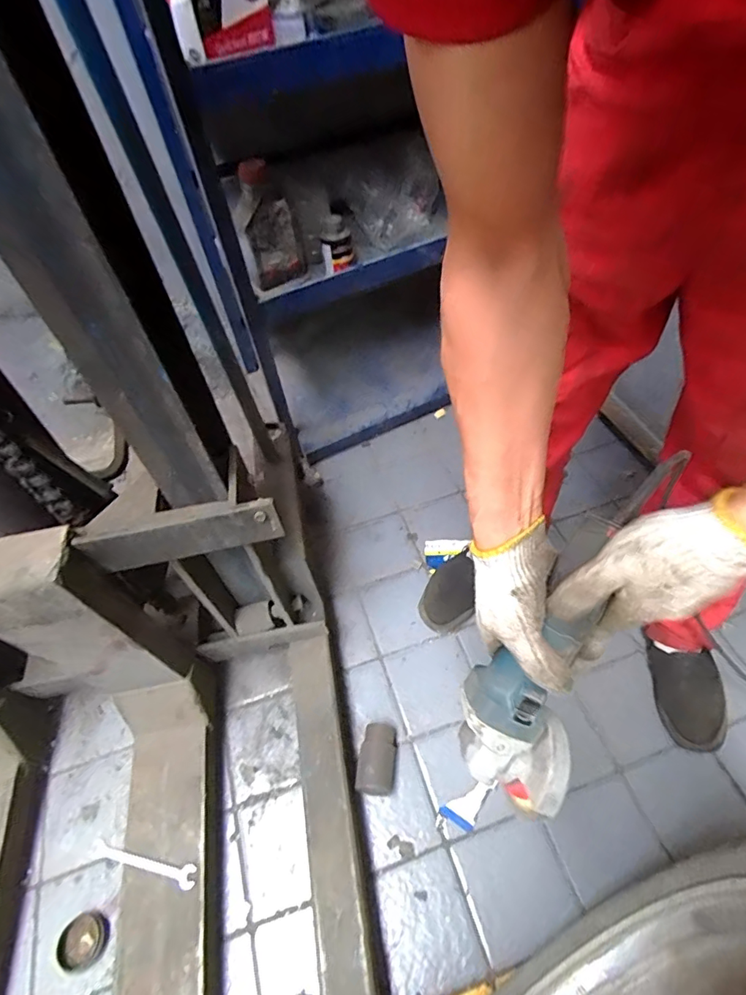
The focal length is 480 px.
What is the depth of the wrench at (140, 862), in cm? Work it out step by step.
Opposite edges: (95, 853), (196, 878)
Physical size across the line of sight: about 15.2 cm
Size in the image = sqrt((196 - 95)^2 + (878 - 853)^2) = 104 px
Depth = focal length * physical size / size in the image = 480 * 15.2 / 104 = 70.2 cm
